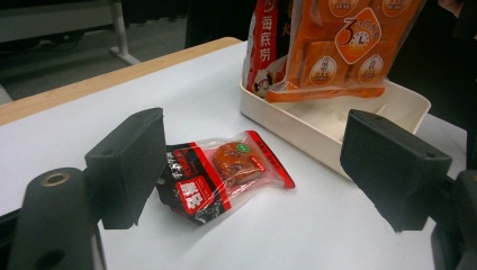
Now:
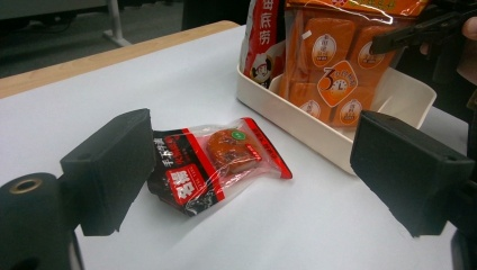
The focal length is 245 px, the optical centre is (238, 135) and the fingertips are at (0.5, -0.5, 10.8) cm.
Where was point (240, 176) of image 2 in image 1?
[245, 186]
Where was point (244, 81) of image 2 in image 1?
[247, 95]
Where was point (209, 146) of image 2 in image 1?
[216, 159]
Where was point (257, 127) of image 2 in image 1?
[260, 140]
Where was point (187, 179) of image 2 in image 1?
[196, 190]
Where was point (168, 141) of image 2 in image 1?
[176, 154]
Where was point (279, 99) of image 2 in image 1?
[281, 112]
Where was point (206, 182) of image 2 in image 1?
[213, 193]
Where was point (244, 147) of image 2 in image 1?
[249, 159]
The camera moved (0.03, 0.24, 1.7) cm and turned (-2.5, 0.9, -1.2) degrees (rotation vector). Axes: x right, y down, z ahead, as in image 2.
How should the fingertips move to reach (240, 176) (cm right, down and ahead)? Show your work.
Match in image 1: (245, 186)
Lens distortion: small
Corrected for the turn = (245, 186) rotated by (2.5, -0.9, 1.2) degrees = (240, 175)
Parallax in y = 175 − 176 = -1 px, too small to triangulate
Estimated depth ≈ 25.9 cm
Right of the camera = (x − centre x) × depth ÷ focal length = (240 − 238) × 25.9 ÷ 245 = 0.2 cm
Down from the camera = (y − centre y) × depth ÷ focal length = (176 − 135) × 25.9 ÷ 245 = 4.3 cm
Offset = (right, down, depth) − fingertips = (0.2, 4.3, 25.9) − (0.5, -0.5, 10.8) = (-0.3, 4.8, 15.1) cm
Would closing now pinch that exact spot? no
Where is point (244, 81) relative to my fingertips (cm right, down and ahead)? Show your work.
Match in image 1: (247, 95)
Lens distortion: small
Corrected for the turn = (247, 95) rotated by (2.5, -0.9, 1.2) degrees = (244, 84)
Parallax in y = 84 − 81 = 3 px, too small to triangulate
Estimated depth ≈ 33.4 cm
Right of the camera = (x − centre x) × depth ÷ focal length = (244 − 238) × 33.4 ÷ 245 = 0.8 cm
Down from the camera = (y − centre y) × depth ÷ focal length = (81 − 135) × 33.4 ÷ 245 = -7.4 cm
Offset = (right, down, depth) − fingertips = (0.8, -7.4, 33.4) − (0.5, -0.5, 10.8) = (0.3, -6.9, 22.6) cm
Would closing now pinch that exact spot? no
